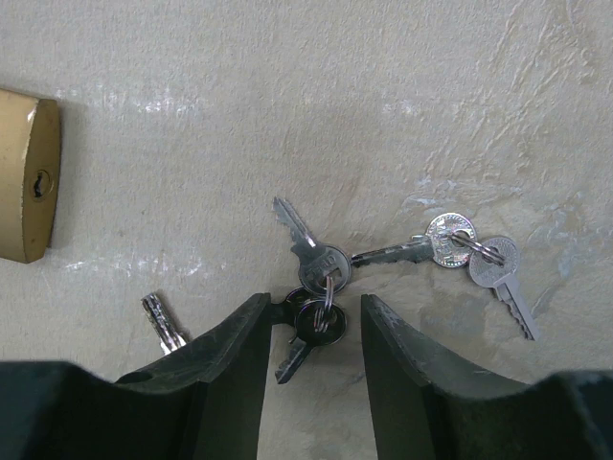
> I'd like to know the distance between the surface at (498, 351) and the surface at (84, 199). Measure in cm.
16.4 cm
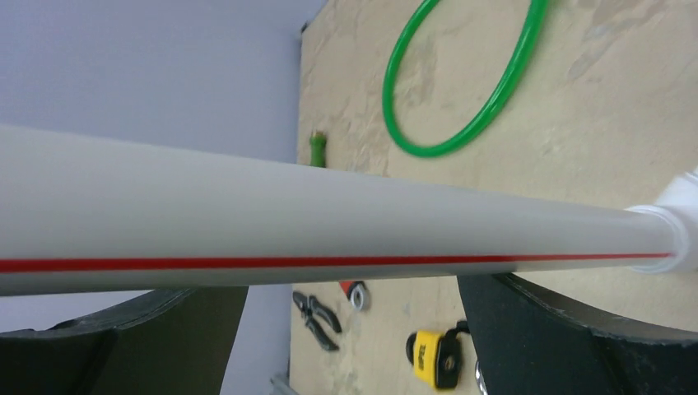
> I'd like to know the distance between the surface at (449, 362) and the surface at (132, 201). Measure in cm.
31.1 cm
